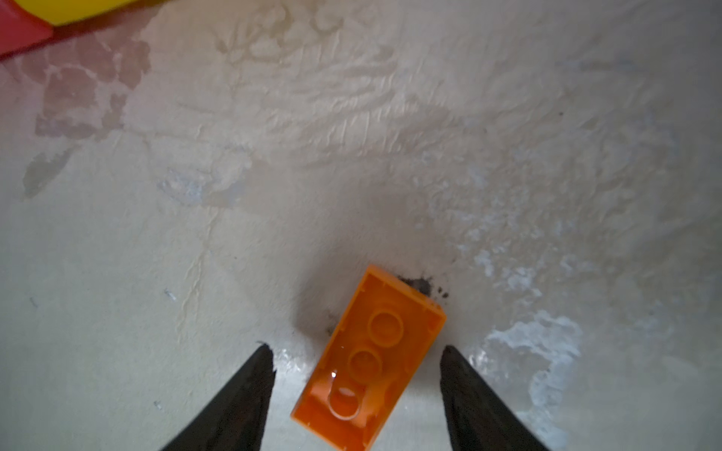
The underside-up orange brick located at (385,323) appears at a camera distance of 9.5 centimetres.
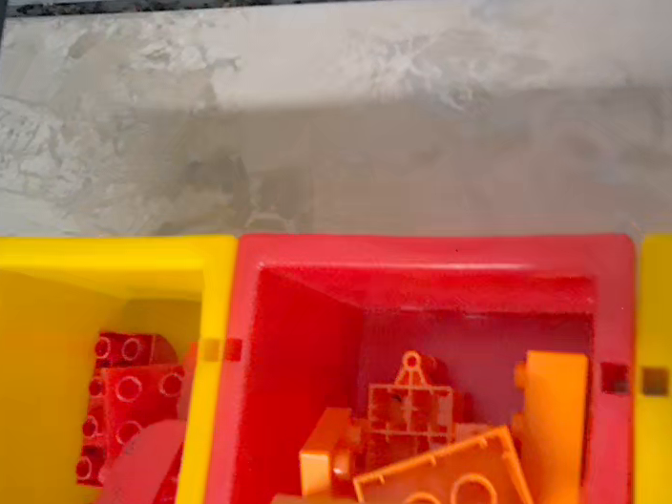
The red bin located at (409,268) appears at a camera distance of 18.4 centimetres.
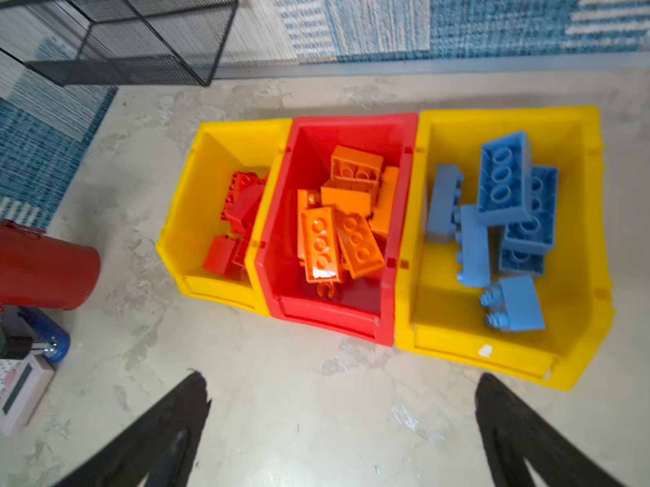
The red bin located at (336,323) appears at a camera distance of 24.9 centimetres.
